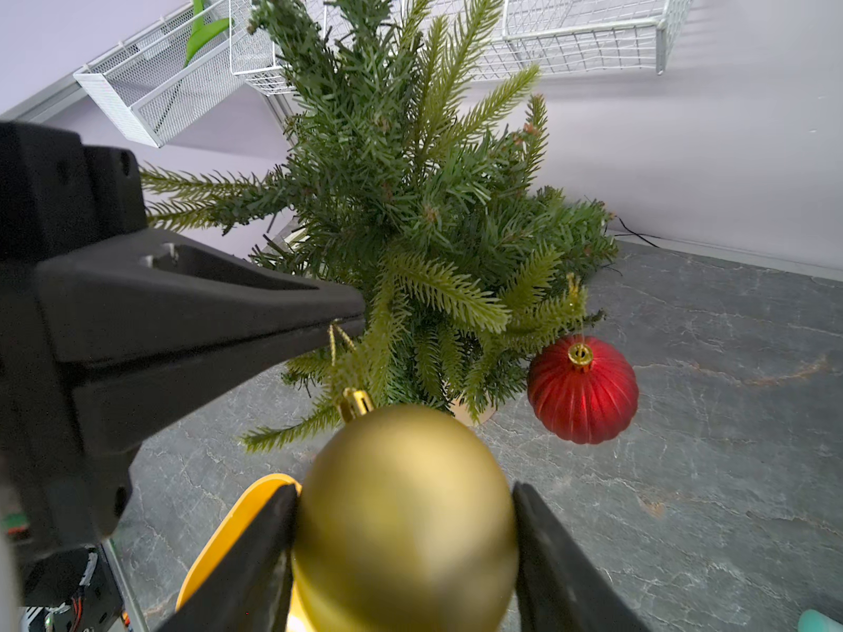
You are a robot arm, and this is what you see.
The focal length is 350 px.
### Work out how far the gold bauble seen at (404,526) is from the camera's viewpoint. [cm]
7.1 cm.

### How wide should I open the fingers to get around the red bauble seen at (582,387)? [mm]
I'd say 53 mm.

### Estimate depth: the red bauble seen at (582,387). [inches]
It's 7.0 in away.

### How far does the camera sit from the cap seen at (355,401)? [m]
Roughly 0.097 m.

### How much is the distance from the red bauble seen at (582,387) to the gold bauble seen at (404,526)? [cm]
Looks like 14.2 cm.

